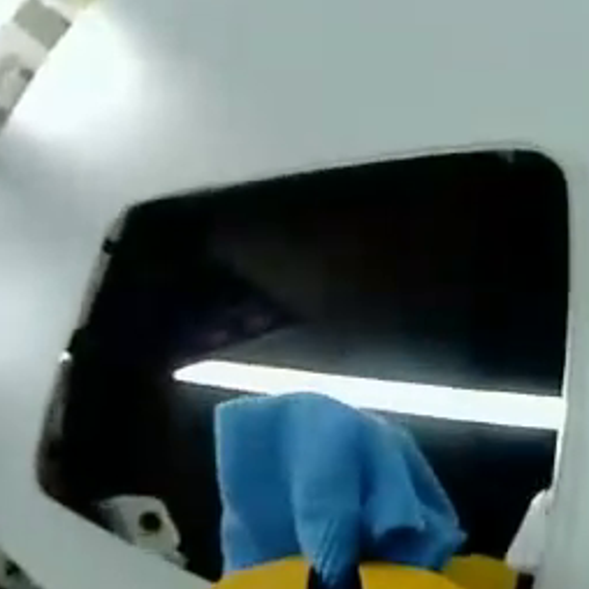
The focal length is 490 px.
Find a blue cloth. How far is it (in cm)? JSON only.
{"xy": [323, 481], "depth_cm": 10.9}
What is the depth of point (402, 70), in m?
0.192
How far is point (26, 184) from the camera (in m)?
0.397
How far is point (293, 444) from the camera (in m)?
0.118
